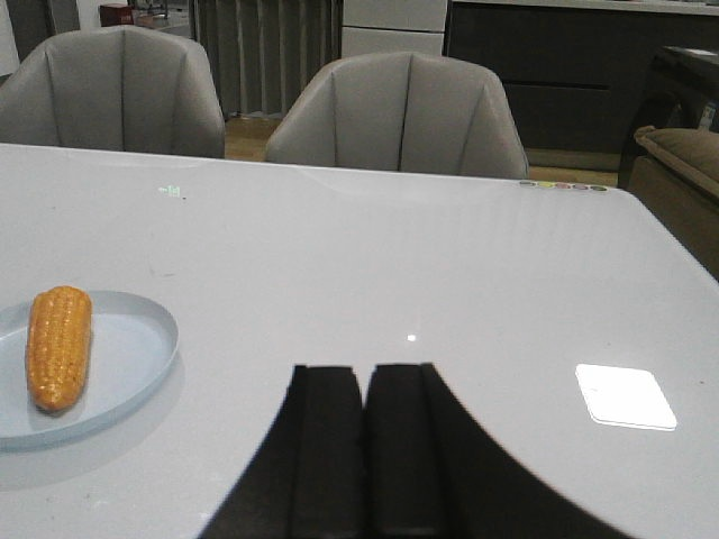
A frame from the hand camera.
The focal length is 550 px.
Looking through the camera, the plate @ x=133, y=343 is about 0.485 m away.
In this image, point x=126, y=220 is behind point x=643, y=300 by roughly 0.108 m.
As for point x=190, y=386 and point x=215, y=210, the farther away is point x=215, y=210.
